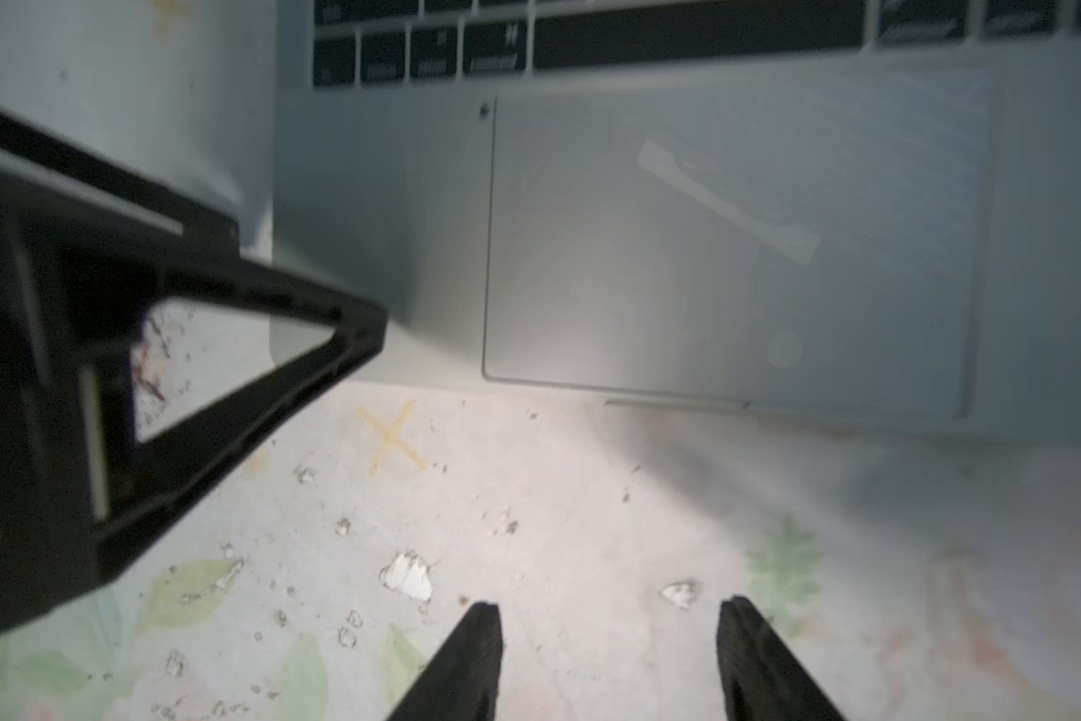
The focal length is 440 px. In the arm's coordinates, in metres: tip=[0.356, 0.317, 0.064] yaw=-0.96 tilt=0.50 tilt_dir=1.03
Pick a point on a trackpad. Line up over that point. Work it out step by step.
Trackpad: pixel (729, 234)
Where the gripper would land: (631, 536)
Offset right in the image ≈ 0.029 m
Offset up in the image ≈ 0.086 m
Image right, in the arm's axes = (cos(yaw), sin(yaw)) = (cos(-0.96), sin(-0.96)) = (0.574, -0.819)
Image up, in the arm's axes = (-sin(yaw), cos(yaw)) = (0.819, 0.574)
Move = offset right × image right + offset up × image up = 0.029 × (0.574, -0.819) + 0.086 × (0.819, 0.574) = (0.087, 0.026) m
Goal = tip + move = (0.356, 0.317) + (0.087, 0.026) = (0.443, 0.343) m
Length of the move = √(0.087² + 0.026²) = 0.091 m
Lined up to begin with (within 0.02 m)? 0.091 ≥ 0.02, so no
